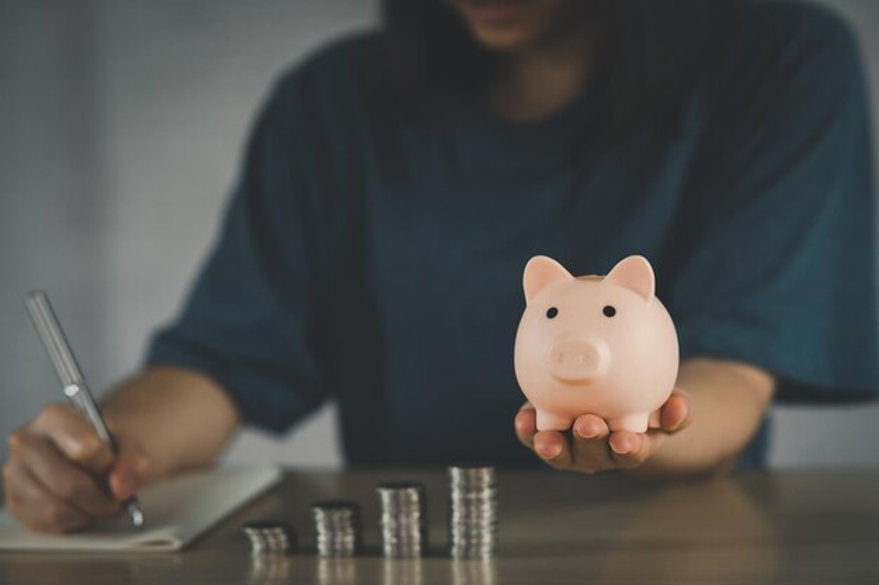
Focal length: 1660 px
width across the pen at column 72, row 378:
1.1 centimetres
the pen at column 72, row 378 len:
14.5 centimetres
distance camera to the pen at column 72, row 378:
94.0 centimetres
